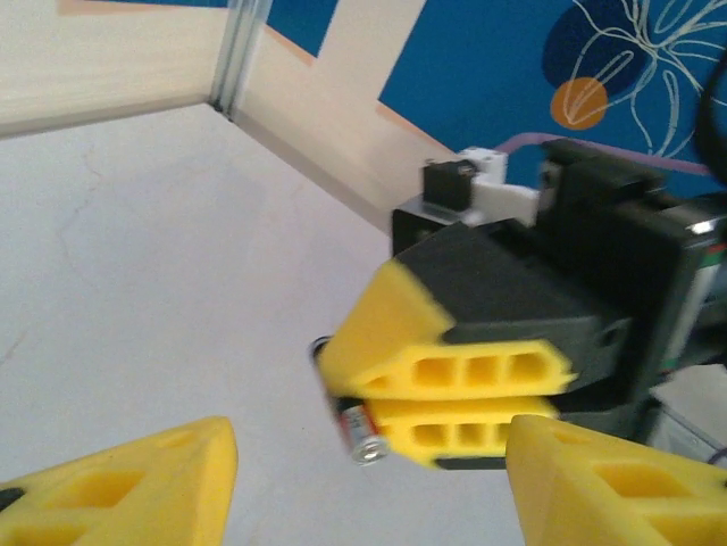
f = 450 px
Seen from the camera, point (119, 319) lies at a depth of 0.366 m.
The Euclidean distance from point (640, 132) to point (551, 427) measures 0.551 m.
Comparing point (214, 221) and point (252, 399), the smaller distance from the camera belongs to point (252, 399).
The distance between the lens and point (277, 460) is 0.341 m.
Of point (640, 132) and point (551, 427), the one sitting further away is point (640, 132).
